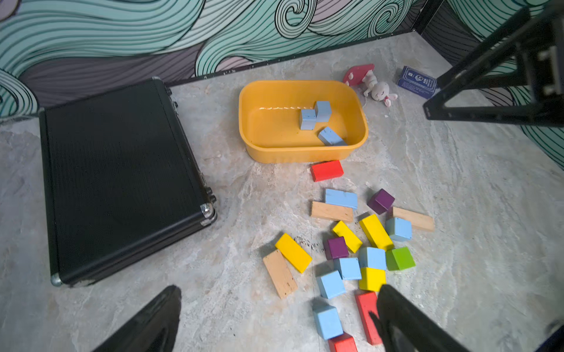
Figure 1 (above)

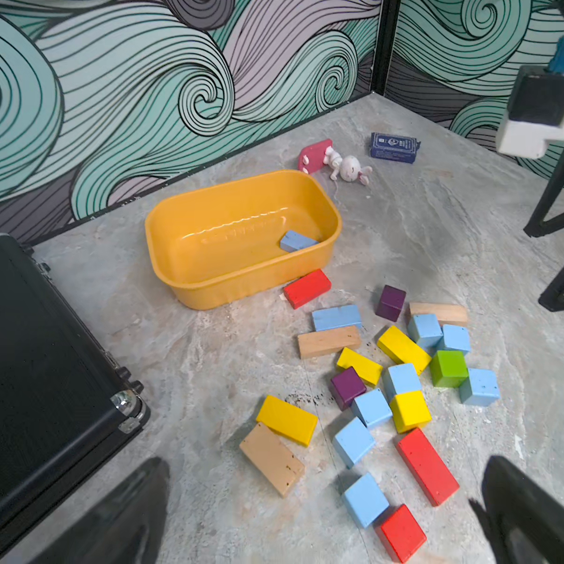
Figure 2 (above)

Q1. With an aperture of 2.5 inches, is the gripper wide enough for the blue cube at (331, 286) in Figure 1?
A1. yes

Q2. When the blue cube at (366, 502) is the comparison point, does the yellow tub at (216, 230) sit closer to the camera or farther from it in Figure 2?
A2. farther

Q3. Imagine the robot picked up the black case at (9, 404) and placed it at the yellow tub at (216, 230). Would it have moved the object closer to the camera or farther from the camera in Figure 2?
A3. farther

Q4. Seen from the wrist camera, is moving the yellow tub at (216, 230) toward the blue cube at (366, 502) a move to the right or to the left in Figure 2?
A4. right

